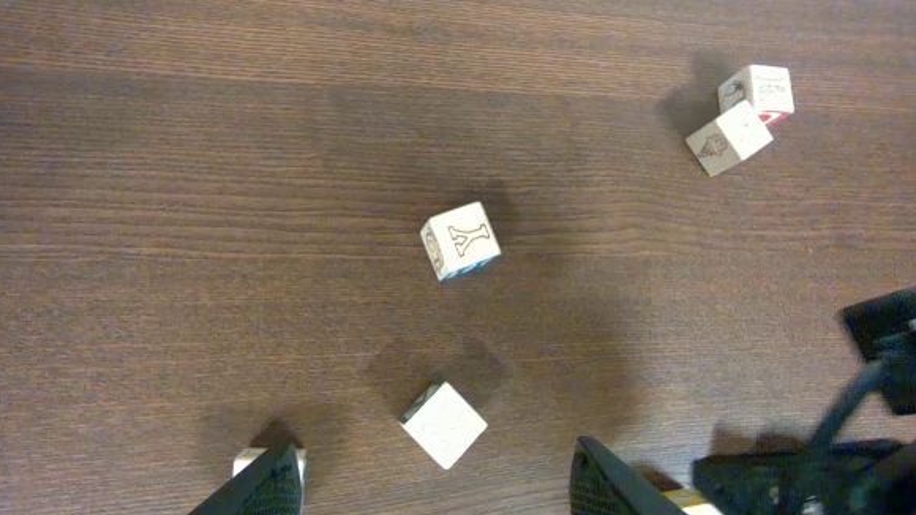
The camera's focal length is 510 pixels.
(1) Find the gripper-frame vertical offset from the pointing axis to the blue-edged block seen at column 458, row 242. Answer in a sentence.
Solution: The gripper should go 2.5 centimetres down.
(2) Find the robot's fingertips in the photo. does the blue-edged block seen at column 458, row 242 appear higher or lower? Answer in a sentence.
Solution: The blue-edged block seen at column 458, row 242 is higher in the photo.
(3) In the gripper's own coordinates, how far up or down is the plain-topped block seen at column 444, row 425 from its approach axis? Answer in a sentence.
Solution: It's 9.8 centimetres down.
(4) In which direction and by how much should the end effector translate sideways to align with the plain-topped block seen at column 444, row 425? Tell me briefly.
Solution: About 0.4 centimetres right, I think.
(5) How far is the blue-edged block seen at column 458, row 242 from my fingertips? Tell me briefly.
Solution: Roughly 18.0 centimetres.
